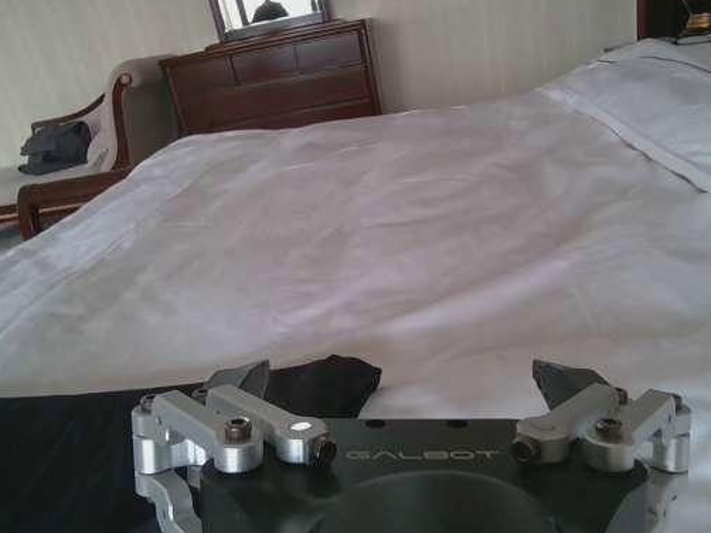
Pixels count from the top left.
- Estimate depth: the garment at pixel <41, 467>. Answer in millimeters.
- 441 mm.
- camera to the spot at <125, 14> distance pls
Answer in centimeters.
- 341.5 cm from the camera.
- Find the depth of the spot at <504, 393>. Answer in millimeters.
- The depth is 400 mm.
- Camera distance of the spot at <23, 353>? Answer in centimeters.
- 61.2 cm, roughly.
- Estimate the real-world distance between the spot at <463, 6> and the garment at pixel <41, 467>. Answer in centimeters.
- Roughly 338.2 cm in a straight line.
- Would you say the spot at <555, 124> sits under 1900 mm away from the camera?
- yep
